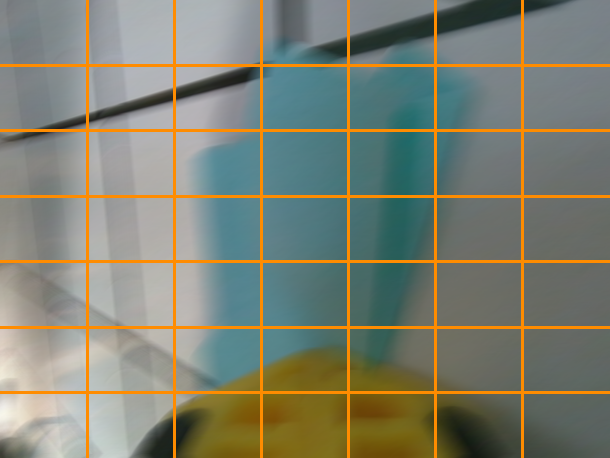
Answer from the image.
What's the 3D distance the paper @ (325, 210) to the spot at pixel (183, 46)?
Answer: 7.3 centimeters
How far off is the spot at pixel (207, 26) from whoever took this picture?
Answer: 10.6 centimeters
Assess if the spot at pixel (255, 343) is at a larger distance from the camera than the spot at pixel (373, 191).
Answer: Yes
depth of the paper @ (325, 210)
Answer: 8.6 centimeters
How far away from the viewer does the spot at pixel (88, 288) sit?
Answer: 19.5 centimeters
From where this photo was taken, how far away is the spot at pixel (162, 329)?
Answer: 14.7 centimeters
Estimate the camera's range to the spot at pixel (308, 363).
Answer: 8.2 centimeters
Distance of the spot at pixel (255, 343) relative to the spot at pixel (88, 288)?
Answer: 13.1 centimeters
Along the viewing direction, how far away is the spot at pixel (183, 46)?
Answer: 11.5 centimeters
